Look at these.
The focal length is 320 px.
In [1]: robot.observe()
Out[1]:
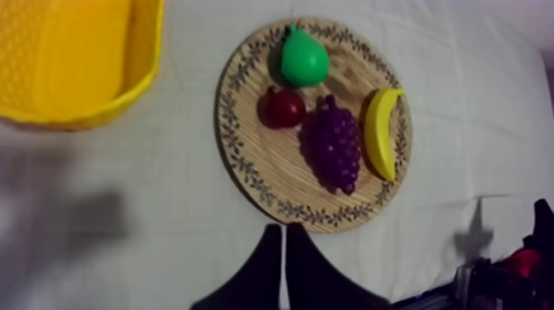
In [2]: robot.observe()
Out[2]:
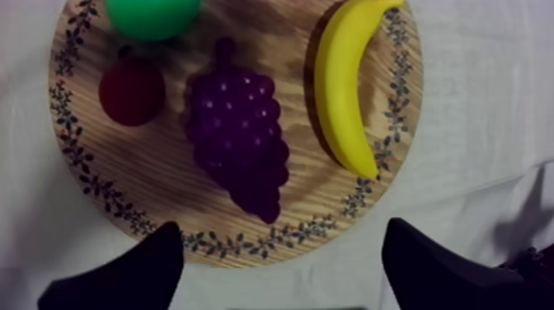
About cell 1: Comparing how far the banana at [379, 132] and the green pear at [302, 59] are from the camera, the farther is the banana.
